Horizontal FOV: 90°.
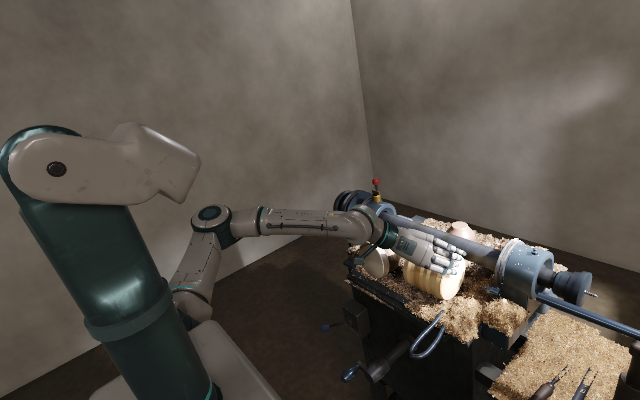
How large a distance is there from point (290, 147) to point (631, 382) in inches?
103.56

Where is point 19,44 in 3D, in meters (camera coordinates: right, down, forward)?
(-1.655, -0.856, 1.764)

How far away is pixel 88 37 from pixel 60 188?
232.9 centimetres

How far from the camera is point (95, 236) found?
0.23m

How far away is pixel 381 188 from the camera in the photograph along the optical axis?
11.890 ft

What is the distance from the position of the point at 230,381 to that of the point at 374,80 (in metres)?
3.12

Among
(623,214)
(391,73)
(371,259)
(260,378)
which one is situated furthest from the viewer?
(391,73)

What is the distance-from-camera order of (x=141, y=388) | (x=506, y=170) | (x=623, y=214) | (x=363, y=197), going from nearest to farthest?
(x=141, y=388), (x=363, y=197), (x=623, y=214), (x=506, y=170)

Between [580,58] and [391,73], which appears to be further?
[391,73]

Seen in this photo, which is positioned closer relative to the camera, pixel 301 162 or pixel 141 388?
pixel 141 388

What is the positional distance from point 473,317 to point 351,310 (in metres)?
0.43

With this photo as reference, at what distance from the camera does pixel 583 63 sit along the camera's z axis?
1828 mm

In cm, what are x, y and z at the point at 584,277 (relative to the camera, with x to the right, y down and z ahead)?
(52.5, 15.4, 63.5)

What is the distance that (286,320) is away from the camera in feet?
7.23

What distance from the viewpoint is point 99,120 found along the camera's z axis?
2.05m

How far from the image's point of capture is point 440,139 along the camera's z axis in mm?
2767

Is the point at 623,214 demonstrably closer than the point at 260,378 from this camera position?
No

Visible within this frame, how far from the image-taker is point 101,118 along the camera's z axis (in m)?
2.05

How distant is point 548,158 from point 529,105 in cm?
38.0

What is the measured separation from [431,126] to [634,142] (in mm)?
1312

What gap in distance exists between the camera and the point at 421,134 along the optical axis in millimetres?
2904

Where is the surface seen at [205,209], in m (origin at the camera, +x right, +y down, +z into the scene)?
(-0.265, 0.022, 0.741)

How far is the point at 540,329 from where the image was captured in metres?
0.82
